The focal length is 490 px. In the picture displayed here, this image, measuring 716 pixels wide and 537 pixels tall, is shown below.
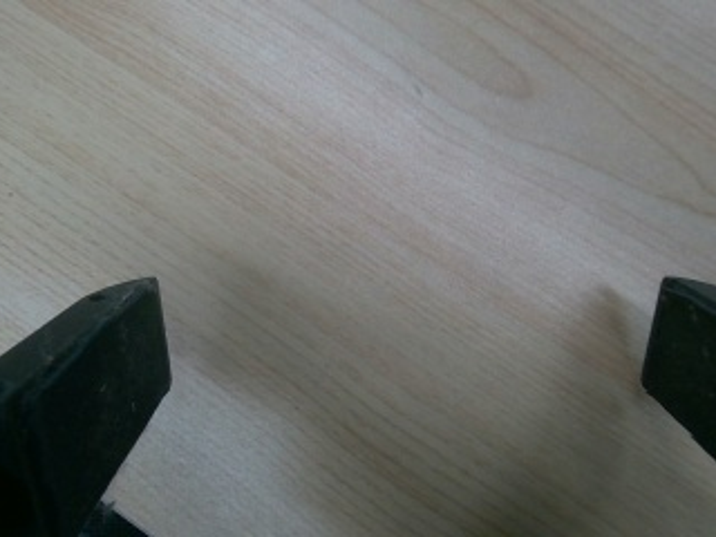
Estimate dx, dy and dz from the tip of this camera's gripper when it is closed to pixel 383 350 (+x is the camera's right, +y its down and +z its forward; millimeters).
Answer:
(-5, 11, -9)

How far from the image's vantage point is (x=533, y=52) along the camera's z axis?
0.106 meters

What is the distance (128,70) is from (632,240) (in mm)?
119

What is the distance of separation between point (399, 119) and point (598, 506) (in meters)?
0.091

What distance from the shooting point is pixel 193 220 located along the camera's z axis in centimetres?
10.9

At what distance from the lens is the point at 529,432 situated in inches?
3.93

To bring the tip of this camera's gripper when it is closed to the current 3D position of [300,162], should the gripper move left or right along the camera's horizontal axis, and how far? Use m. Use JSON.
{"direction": "left", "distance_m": 0.023}

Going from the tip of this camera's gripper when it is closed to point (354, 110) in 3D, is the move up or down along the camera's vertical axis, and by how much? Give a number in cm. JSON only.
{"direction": "up", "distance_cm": 4.2}

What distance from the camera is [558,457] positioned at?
9.9 centimetres

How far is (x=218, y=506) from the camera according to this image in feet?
0.339

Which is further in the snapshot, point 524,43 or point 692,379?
point 524,43

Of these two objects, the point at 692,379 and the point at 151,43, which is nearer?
the point at 692,379

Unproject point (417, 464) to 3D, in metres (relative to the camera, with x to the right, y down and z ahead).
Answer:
(0.012, 0.041, 0.101)

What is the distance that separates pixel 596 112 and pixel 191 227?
92mm

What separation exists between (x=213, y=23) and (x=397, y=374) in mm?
90

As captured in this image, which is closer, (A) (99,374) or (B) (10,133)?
(A) (99,374)

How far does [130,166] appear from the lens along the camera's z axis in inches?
4.38

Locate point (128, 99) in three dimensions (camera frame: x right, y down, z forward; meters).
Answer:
(-0.053, -0.039, 0.112)

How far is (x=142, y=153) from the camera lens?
111mm

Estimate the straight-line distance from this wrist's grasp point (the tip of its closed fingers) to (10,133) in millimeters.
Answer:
99

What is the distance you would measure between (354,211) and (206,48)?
0.052 meters

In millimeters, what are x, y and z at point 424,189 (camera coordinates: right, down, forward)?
(14, -17, 106)

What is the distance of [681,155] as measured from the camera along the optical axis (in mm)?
102

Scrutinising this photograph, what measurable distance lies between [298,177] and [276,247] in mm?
16

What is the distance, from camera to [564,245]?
0.103 m
